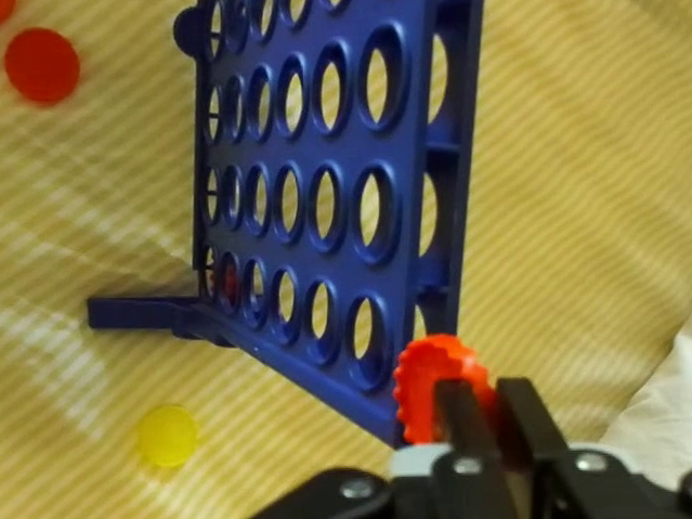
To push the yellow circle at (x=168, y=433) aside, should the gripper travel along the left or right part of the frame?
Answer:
left
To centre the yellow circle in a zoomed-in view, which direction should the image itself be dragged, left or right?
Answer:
right
